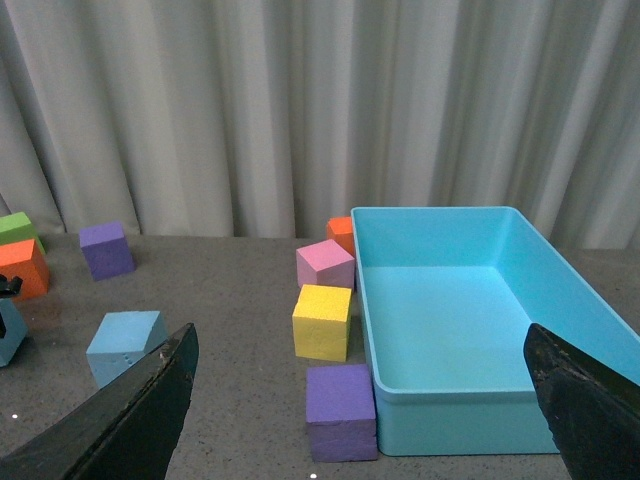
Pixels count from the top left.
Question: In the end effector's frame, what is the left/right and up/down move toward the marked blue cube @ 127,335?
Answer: Left 0.211m, down 0.220m

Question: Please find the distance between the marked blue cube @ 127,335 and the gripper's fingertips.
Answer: About 0.384m

